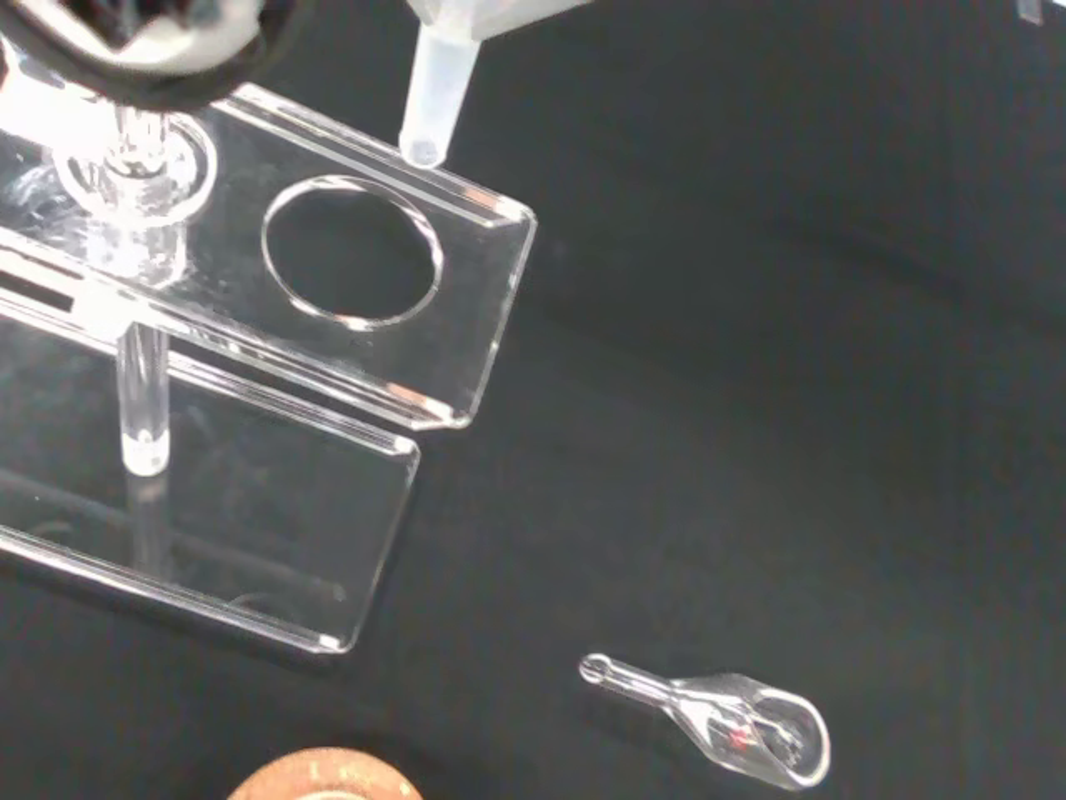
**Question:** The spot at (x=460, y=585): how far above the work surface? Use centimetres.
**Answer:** 0.0 cm

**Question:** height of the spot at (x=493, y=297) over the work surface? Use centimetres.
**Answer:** 17.7 cm

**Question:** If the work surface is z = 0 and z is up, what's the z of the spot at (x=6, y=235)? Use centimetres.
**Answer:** 17.5 cm

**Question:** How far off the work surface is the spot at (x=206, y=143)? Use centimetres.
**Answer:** 18.0 cm

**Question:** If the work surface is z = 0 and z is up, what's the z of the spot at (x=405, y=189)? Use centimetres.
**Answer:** 17.7 cm

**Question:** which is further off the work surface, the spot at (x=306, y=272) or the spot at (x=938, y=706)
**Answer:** the spot at (x=306, y=272)

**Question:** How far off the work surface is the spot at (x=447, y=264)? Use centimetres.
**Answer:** 17.6 cm

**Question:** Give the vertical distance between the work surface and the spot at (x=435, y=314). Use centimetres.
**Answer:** 17.6 cm

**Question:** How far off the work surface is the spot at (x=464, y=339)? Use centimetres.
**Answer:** 17.7 cm

